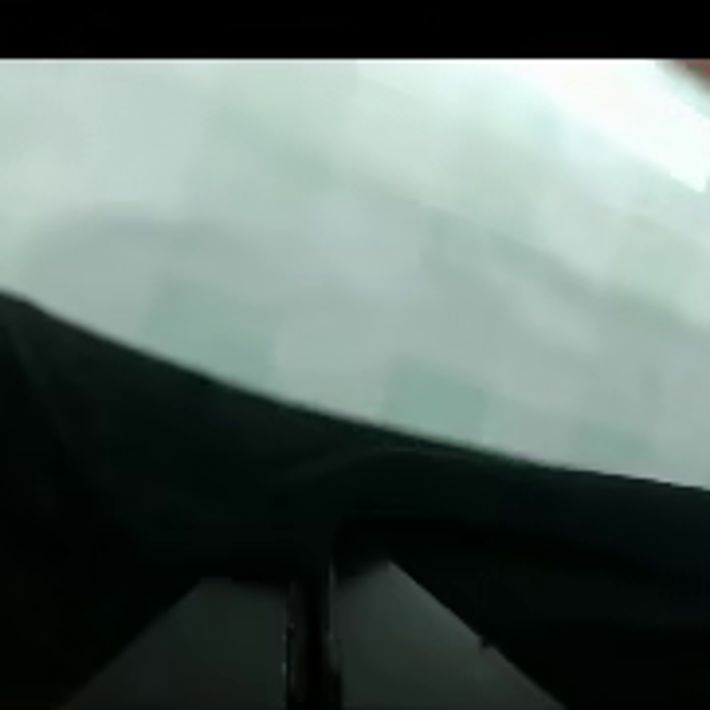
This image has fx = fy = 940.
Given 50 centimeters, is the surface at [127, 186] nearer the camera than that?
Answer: Yes.
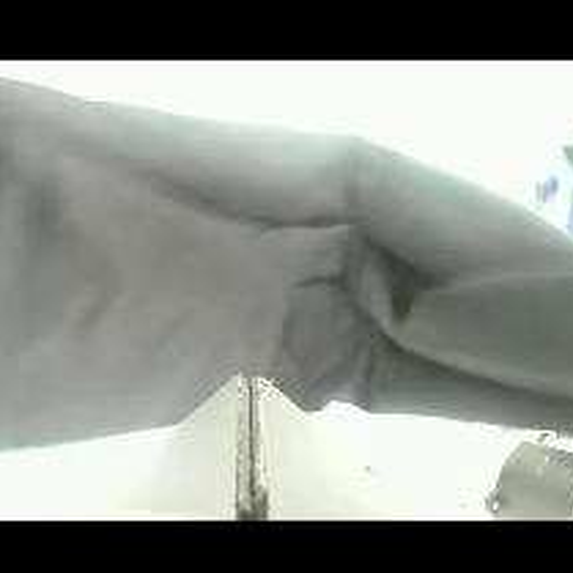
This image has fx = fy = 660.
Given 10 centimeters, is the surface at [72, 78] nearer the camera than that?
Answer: No.
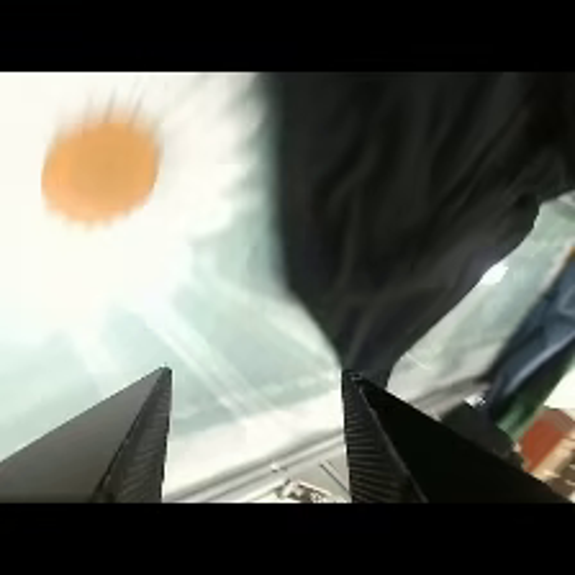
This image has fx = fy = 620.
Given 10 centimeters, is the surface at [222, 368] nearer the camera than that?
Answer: No.
